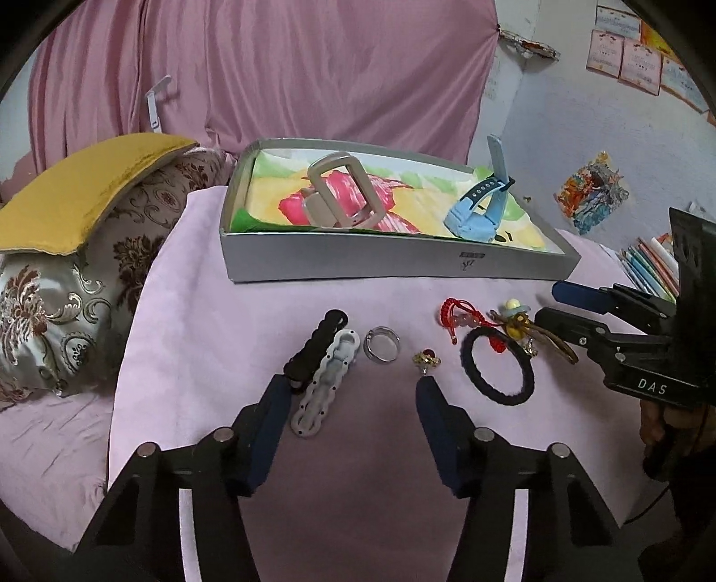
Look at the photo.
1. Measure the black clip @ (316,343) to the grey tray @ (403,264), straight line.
roughly 8.1 centimetres
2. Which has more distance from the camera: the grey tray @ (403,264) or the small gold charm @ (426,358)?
the grey tray
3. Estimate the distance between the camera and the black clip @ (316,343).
roughly 14.0 centimetres
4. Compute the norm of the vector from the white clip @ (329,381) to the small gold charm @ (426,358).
roughly 5.4 centimetres
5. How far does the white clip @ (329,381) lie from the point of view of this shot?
roughly 13.0 centimetres
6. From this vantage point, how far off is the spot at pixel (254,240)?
roughly 14.0 centimetres
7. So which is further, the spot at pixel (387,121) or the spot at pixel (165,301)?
the spot at pixel (387,121)
